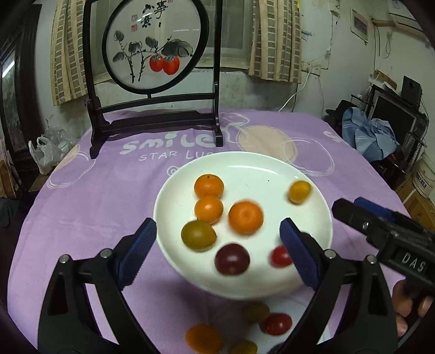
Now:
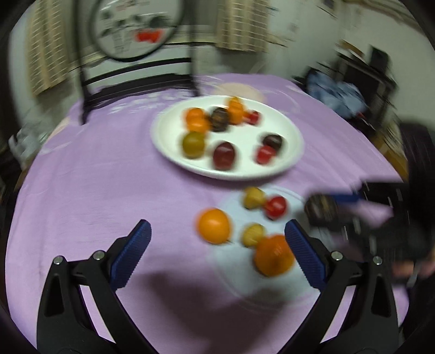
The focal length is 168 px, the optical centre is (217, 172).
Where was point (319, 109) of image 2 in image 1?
[355, 164]
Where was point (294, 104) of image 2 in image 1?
[329, 160]
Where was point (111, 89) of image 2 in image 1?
[125, 122]
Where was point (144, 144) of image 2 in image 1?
[147, 213]
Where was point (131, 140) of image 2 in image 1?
[133, 204]
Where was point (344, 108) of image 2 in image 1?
[375, 148]
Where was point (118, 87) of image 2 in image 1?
[131, 122]
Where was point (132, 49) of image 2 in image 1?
[147, 79]
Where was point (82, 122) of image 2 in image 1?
[90, 157]
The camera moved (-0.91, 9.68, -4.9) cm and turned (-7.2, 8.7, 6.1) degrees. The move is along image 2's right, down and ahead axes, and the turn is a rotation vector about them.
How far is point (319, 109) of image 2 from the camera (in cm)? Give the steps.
Match in image 1: (355, 164)
Lens distortion: too large to triangulate
Depth ≈ 43.8 cm
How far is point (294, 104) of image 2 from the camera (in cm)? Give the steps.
Match in image 1: (329, 160)
Lens distortion: too large to triangulate
Depth ≈ 42.8 cm
